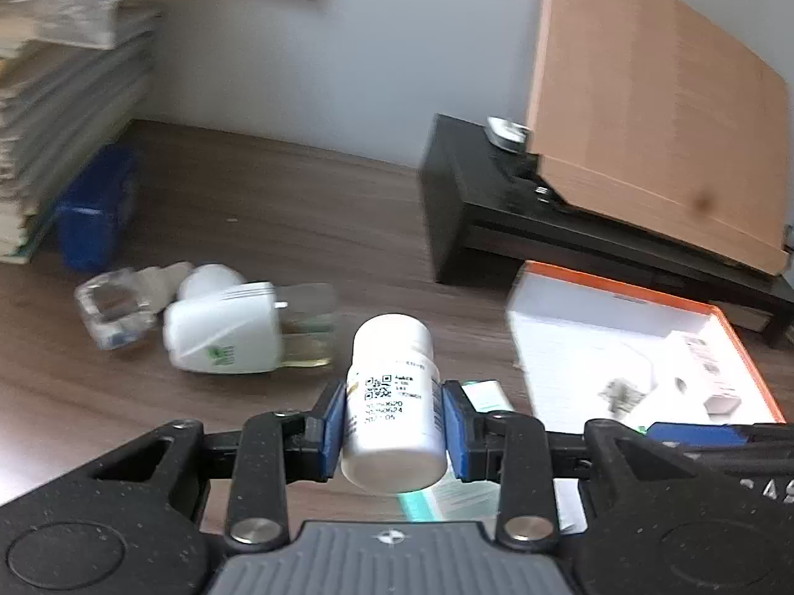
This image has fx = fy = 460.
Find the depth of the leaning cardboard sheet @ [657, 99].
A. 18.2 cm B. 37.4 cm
B
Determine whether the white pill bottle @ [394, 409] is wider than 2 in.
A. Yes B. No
B
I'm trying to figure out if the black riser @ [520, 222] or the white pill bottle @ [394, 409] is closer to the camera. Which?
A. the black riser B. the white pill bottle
B
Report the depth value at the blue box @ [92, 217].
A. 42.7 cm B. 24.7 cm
B
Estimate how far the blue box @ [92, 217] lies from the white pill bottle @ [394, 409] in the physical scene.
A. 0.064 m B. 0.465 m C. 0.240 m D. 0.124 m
C
